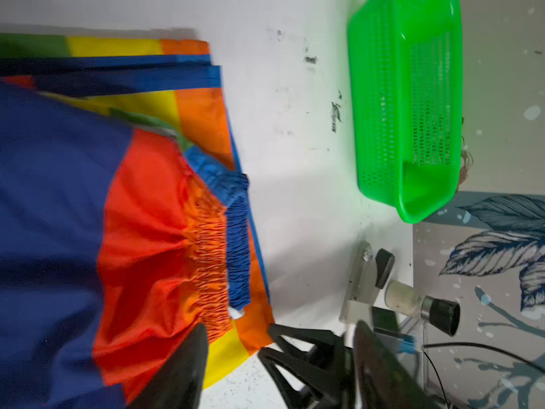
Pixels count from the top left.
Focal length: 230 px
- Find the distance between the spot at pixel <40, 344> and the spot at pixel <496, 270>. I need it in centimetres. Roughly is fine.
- 77 cm
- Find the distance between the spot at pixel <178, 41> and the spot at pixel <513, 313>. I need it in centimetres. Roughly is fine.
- 80 cm
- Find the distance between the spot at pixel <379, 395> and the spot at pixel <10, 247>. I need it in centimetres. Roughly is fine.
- 21 cm
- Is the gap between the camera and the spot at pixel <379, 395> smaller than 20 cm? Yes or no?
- yes
